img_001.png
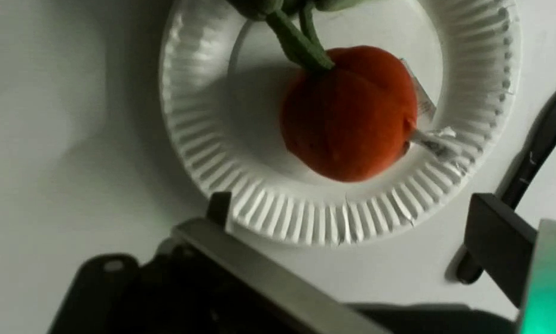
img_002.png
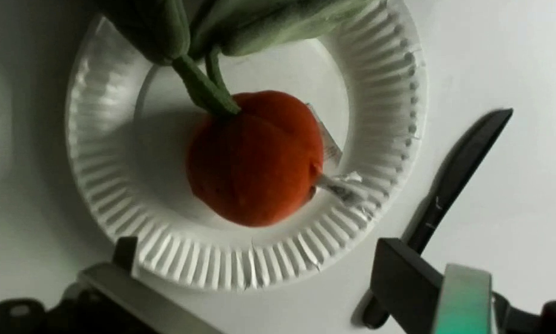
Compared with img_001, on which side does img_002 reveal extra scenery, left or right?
right
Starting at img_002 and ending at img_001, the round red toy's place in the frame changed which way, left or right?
right
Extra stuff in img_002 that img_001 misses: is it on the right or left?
right
